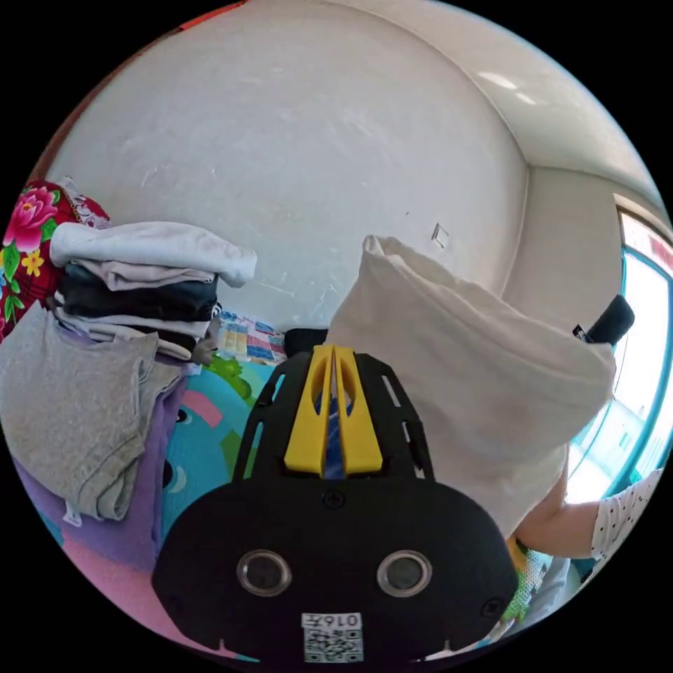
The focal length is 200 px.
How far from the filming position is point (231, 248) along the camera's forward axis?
320 millimetres

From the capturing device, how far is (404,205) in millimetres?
739

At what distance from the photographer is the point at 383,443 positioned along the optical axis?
0.07 meters

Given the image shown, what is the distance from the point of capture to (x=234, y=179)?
0.47 m

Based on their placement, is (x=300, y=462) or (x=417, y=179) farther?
(x=417, y=179)

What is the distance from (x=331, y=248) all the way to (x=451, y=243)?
71.8 cm

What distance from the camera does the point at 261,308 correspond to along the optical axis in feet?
2.32

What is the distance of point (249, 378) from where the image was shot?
0.39m

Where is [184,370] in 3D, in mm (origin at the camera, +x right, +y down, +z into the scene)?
(-253, 46, 262)

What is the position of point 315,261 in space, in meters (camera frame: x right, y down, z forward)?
(-0.094, -0.308, 0.712)

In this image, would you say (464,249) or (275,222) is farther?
(464,249)

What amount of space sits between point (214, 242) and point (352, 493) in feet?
1.40

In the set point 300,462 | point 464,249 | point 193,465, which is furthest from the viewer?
point 464,249

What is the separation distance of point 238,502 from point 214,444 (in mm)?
238

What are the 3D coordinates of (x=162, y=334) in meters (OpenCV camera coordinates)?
(-0.284, -0.012, 0.242)

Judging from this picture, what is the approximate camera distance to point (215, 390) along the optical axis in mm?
305

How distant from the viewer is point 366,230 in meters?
0.73

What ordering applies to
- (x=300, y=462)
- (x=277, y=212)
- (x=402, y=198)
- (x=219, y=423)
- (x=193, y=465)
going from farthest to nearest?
1. (x=402, y=198)
2. (x=277, y=212)
3. (x=219, y=423)
4. (x=193, y=465)
5. (x=300, y=462)

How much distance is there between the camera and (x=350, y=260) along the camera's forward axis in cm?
76.4

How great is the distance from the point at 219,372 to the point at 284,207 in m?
0.58

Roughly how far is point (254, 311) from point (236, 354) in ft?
0.95

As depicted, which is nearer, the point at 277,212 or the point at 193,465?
the point at 193,465

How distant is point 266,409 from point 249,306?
698 millimetres
